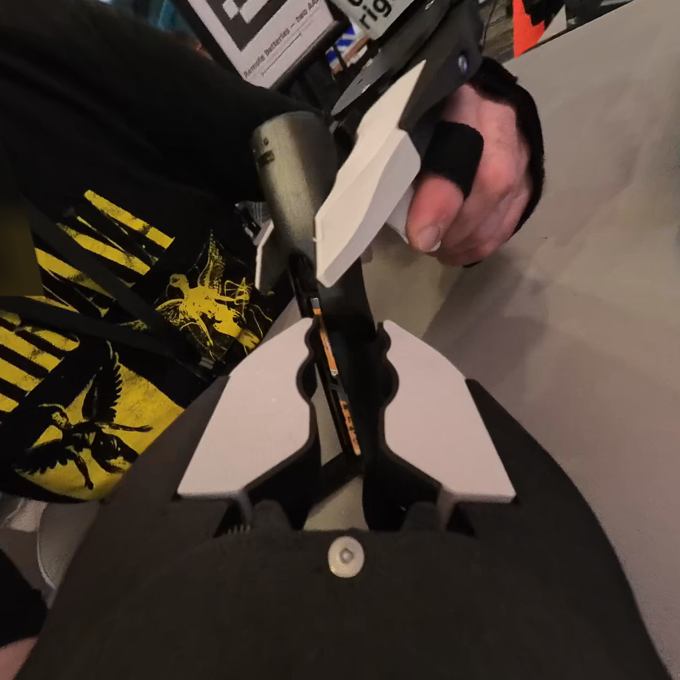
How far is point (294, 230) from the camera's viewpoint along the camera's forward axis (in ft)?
0.40

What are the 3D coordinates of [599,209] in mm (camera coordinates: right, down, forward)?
(172, -86, 199)

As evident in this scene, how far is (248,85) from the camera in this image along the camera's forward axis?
0.34 m

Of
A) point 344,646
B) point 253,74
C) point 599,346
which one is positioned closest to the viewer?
point 344,646

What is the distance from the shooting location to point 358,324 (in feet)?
0.43

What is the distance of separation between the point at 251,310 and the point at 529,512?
34.2 centimetres

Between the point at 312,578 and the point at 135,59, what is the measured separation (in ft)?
1.37

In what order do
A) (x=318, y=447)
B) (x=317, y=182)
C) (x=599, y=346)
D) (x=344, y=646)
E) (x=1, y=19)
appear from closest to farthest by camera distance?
1. (x=344, y=646)
2. (x=318, y=447)
3. (x=317, y=182)
4. (x=599, y=346)
5. (x=1, y=19)

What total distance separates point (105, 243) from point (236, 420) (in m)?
0.30

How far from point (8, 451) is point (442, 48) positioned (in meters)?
0.39

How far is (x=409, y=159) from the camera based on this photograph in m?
0.11

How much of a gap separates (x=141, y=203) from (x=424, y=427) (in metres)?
0.34

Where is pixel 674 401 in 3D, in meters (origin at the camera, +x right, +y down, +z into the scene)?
(0.138, 0.026, 0.122)

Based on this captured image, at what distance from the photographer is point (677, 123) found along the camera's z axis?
203mm

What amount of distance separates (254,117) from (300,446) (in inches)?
15.21

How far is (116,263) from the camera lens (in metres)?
0.29

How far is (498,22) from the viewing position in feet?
9.88

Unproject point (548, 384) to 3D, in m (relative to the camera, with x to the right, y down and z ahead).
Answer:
(0.107, 0.023, 0.153)

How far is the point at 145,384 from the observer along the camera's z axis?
301 millimetres

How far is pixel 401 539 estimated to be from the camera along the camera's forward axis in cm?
5.1

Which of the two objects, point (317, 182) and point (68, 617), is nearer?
point (68, 617)

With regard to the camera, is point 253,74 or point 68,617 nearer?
point 68,617
